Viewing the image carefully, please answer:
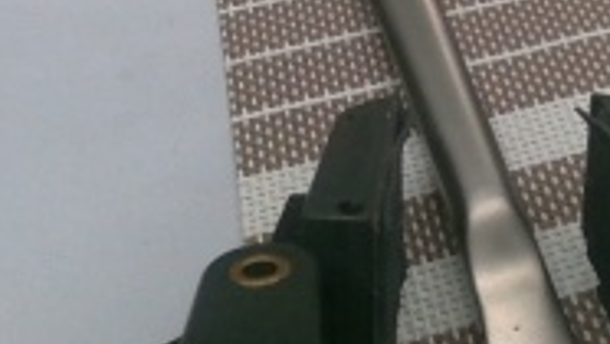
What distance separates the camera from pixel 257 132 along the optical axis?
5.01 inches

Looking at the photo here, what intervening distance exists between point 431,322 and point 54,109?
0.08m

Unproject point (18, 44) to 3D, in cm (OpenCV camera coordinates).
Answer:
(-5.4, -2.5, 14.6)

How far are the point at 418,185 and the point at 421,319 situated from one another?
22 mm

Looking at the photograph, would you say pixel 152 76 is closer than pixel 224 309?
No

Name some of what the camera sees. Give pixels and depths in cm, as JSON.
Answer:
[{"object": "knife", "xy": [434, 73], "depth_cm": 12.0}]

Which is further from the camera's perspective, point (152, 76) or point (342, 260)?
point (152, 76)

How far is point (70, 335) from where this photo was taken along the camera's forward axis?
0.12m

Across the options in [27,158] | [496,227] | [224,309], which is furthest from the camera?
[27,158]

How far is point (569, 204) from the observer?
0.11 m

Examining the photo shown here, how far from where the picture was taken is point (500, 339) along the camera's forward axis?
102 millimetres

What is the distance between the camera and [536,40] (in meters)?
0.13

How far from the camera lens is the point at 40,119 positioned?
0.448ft

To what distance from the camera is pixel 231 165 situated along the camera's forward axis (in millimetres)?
125

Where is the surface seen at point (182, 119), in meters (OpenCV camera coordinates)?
(-0.021, -0.010, 0.131)

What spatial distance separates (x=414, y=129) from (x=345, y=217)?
54 mm

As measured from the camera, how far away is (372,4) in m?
0.14
